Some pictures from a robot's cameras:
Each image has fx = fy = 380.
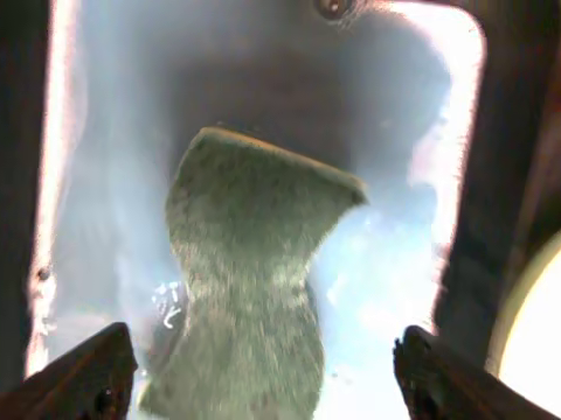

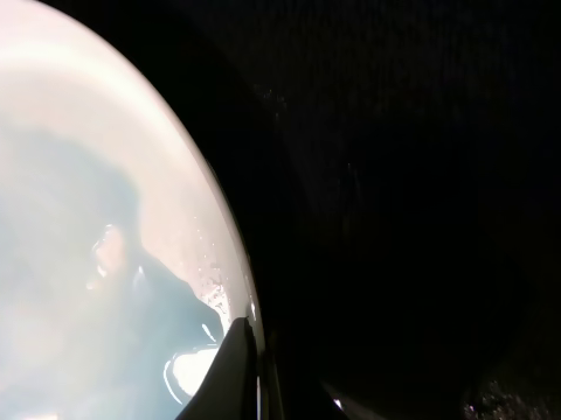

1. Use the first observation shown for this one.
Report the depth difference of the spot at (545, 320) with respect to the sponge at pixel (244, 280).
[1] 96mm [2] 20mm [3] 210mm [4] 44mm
[4] 44mm
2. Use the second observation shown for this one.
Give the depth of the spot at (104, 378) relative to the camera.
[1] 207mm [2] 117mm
[2] 117mm
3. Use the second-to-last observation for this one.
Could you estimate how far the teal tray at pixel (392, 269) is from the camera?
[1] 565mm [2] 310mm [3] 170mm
[3] 170mm
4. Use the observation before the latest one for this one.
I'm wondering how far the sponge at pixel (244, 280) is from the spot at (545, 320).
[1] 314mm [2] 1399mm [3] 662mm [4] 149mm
[4] 149mm
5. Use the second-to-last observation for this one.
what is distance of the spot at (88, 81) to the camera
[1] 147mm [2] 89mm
[1] 147mm
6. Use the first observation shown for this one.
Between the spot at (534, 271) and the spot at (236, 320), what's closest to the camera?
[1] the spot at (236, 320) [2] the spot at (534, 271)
[1] the spot at (236, 320)
